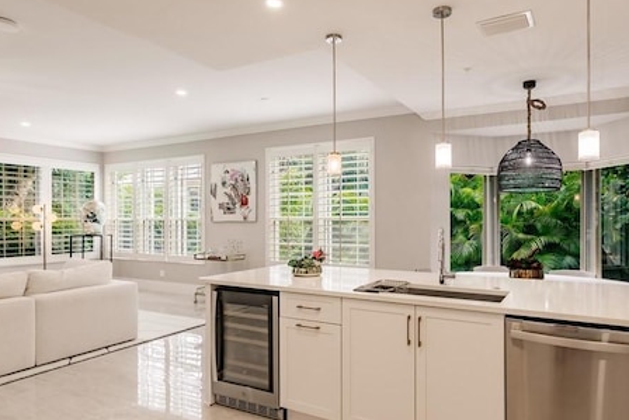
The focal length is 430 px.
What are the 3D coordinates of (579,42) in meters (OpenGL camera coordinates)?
(1.92, 1.21, -3.00)

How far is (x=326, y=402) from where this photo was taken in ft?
8.74

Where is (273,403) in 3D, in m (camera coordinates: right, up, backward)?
(-0.27, -1.32, -2.90)

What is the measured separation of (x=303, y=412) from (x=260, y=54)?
101 inches

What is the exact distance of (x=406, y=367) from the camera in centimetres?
238

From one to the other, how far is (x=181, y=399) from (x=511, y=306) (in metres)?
2.54

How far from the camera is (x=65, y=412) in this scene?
314cm

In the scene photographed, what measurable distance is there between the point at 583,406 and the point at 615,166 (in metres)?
3.95

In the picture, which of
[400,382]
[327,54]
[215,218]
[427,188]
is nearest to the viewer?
[400,382]

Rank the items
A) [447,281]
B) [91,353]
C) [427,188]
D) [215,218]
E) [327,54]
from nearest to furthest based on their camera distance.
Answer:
[447,281]
[327,54]
[91,353]
[427,188]
[215,218]

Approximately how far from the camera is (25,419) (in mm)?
3041

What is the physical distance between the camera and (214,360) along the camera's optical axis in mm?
3178

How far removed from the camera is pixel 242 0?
8.28ft

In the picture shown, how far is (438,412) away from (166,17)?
282cm

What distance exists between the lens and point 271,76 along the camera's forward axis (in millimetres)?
4546

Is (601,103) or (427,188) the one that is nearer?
(601,103)

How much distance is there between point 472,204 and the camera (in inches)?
226

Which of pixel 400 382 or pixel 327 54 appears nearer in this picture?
pixel 400 382

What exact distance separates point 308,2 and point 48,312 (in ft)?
11.7

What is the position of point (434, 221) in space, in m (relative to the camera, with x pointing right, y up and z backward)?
(1.54, -0.15, -5.35)

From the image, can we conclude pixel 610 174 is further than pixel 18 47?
Yes

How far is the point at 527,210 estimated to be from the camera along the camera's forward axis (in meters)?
5.67

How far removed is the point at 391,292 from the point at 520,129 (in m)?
3.58
